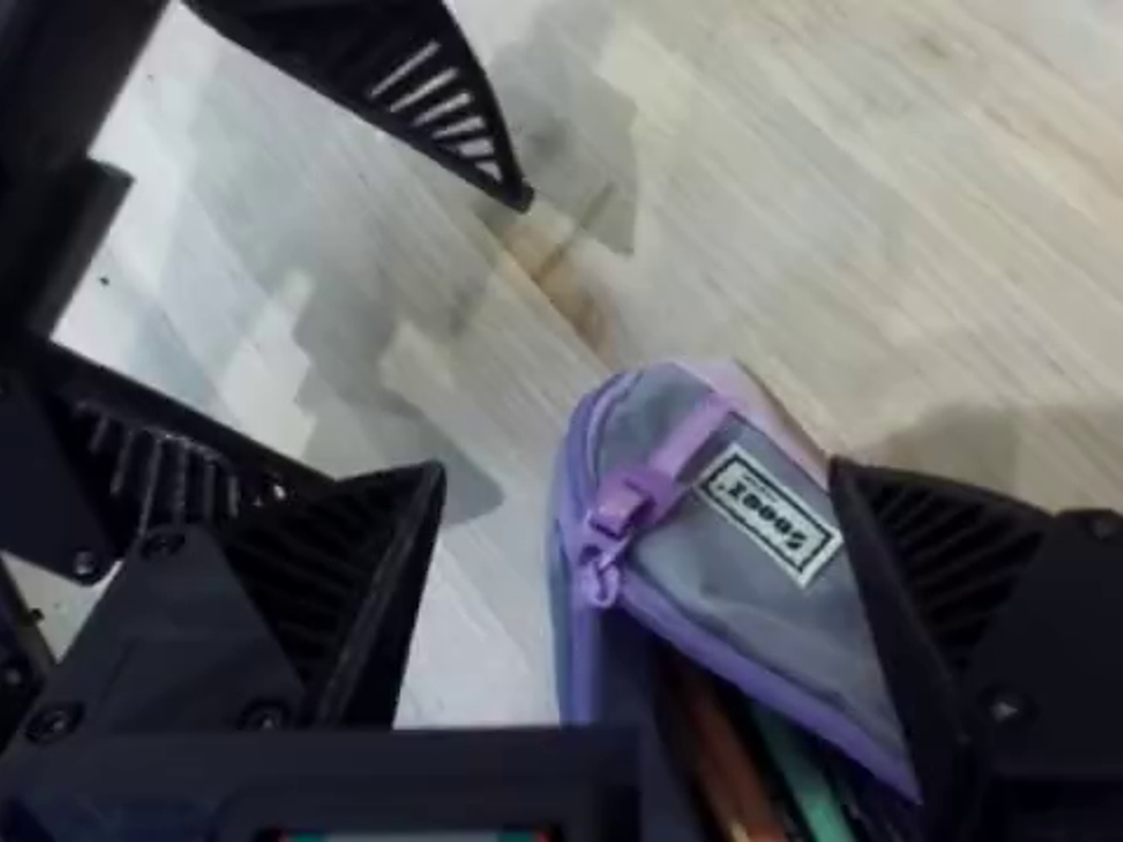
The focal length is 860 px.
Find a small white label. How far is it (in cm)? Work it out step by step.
Position in the image: (742, 489)
Opposite edges: (709, 463), (824, 563)
Apparent span = √((824 - 709)² + (563 - 463)²) = 152 px
True span ≈ 3.9 cm
Distance = focal length · true span / apparent span = 860 · 3.9 / 152 = 22.1 cm
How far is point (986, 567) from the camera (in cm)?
14.1
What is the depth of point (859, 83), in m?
0.274
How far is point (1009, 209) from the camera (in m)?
0.255
